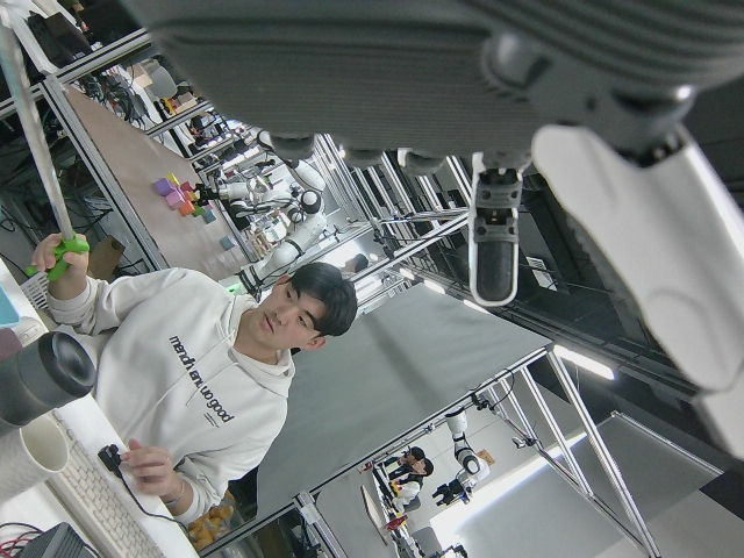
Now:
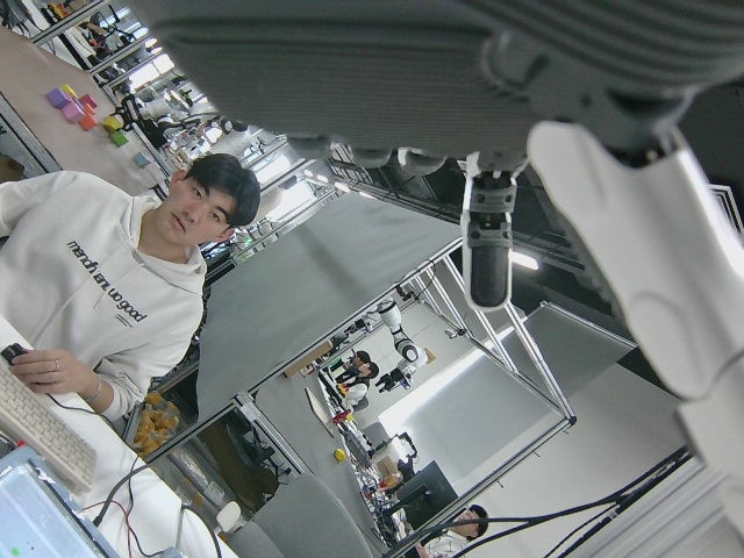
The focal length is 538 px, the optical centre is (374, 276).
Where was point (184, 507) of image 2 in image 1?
out of view
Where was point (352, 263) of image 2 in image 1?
[424, 362]
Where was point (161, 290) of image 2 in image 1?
[250, 390]
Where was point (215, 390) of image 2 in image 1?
[276, 484]
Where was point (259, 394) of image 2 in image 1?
[321, 496]
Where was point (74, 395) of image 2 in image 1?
[157, 500]
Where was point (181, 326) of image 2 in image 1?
[265, 430]
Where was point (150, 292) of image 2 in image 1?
[240, 392]
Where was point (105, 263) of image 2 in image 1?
[201, 360]
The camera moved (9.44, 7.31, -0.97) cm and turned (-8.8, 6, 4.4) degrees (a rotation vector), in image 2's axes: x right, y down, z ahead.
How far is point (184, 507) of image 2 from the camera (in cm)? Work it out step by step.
In image 1: out of view, so can't triangulate
Depth ≈ 115.8 cm
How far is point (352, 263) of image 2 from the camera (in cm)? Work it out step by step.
In image 1: (424, 362)
Lens distortion: small
With the camera's turn undone = (424, 362) rotated by (8.8, -6, -4.4) degrees = (370, 277)
Disparity in x = 370 − 352 = 18 px
Pixels from centre = 370 − 374 = -4 px
Depth = (focal length × move right − pixels from centre × move ahead) / disparity = (538 × 9.44 − (-4) × (-0.97)) / 18 = (5078.72 − 3.88) / 18 = 5074.84 / 18 = 281.9 cm
